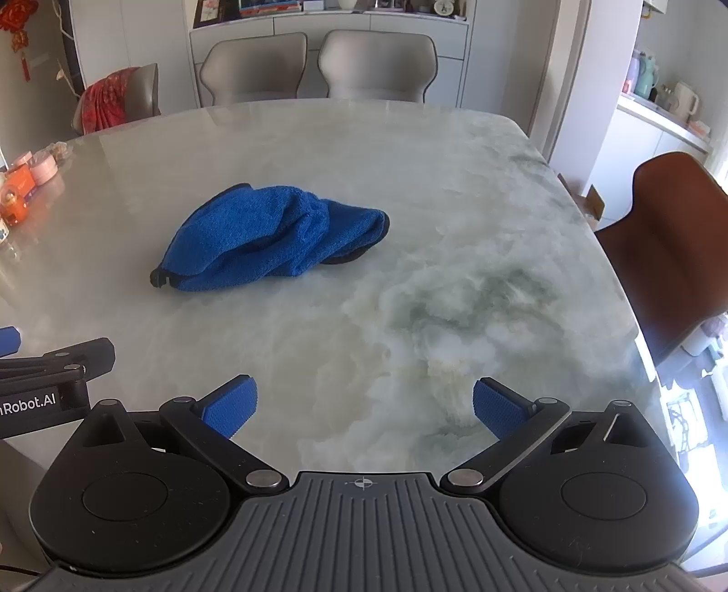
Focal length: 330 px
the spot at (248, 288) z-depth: 0.337 meters
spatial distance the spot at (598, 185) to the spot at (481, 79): 0.823 meters
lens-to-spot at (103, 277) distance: 0.344 meters
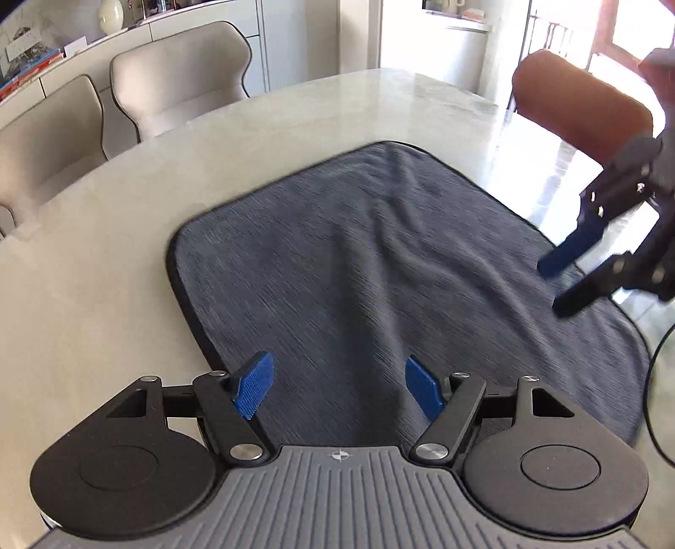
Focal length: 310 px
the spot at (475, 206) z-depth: 0.260 meters
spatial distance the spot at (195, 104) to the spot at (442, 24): 1.371 meters
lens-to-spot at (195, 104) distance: 0.807 meters
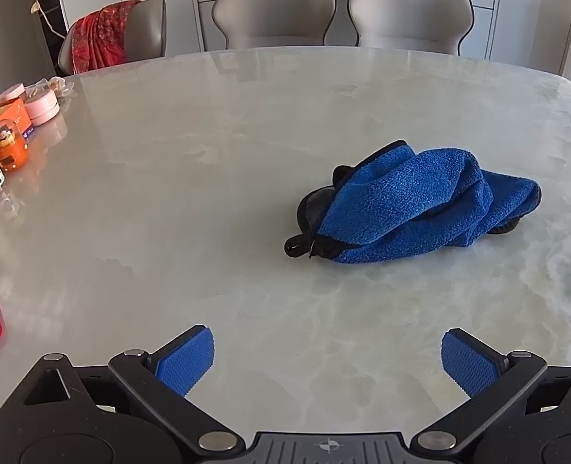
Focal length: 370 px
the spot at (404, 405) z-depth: 0.234 meters
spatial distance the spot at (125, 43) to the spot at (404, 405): 1.325 meters
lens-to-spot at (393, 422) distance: 0.227 meters
